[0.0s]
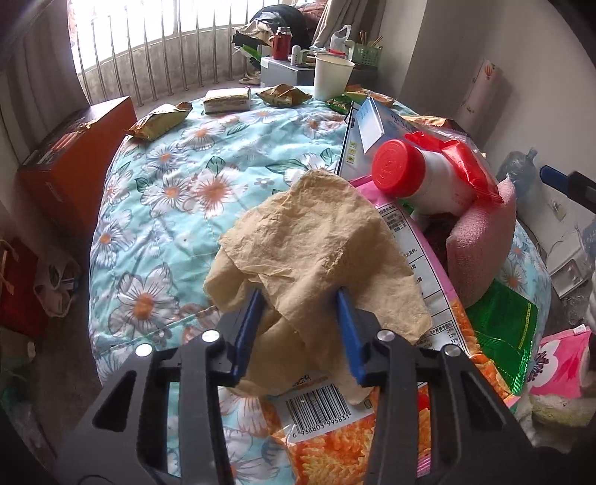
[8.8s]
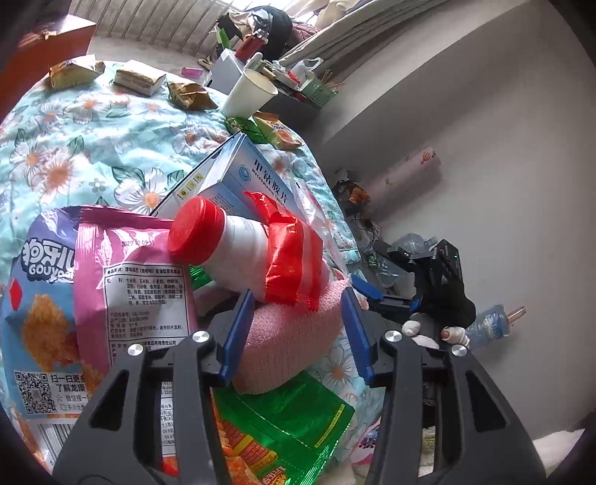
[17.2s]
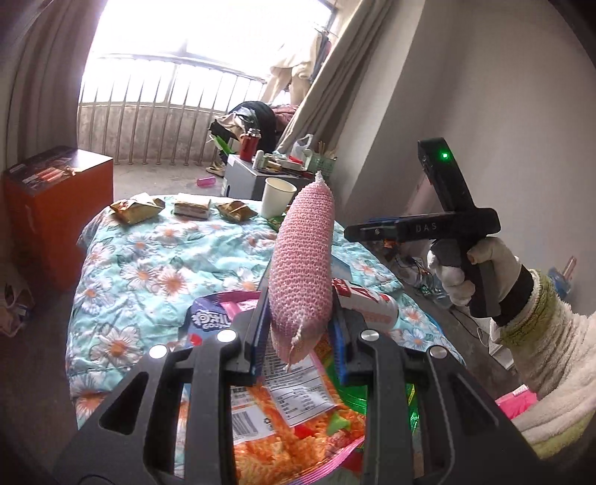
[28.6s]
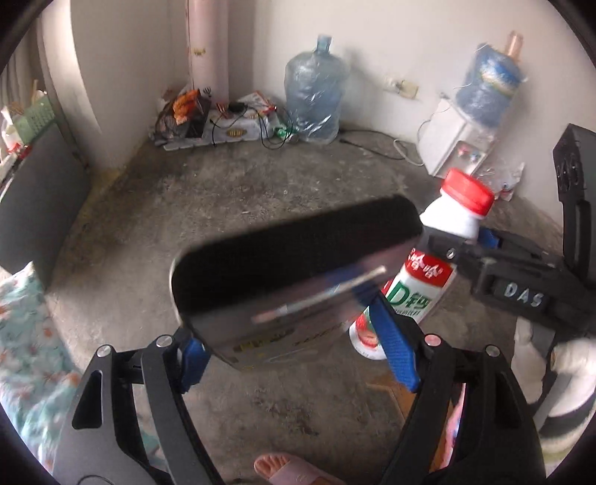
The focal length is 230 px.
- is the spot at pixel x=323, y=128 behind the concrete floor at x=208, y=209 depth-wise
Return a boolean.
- True
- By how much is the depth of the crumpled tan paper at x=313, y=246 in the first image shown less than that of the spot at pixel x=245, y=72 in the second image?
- 17.9 cm.
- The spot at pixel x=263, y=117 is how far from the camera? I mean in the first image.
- 28.7 cm.
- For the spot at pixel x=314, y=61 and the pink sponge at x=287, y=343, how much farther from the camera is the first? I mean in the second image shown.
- 86.1 cm.
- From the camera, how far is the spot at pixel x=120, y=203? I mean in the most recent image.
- 70.4 cm.
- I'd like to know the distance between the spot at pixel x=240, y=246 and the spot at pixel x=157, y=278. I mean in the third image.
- 16.1 cm.
